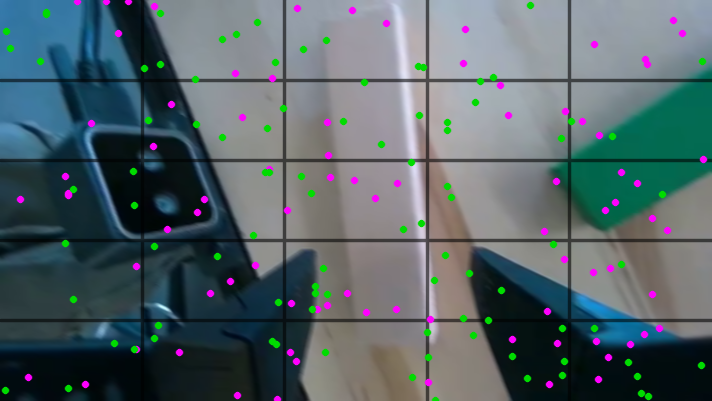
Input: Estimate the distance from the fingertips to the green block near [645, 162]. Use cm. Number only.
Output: 7.9
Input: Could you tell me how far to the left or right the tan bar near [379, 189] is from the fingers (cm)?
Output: left 0.4
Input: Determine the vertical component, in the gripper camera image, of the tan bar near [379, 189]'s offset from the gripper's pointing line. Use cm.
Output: up 1.3
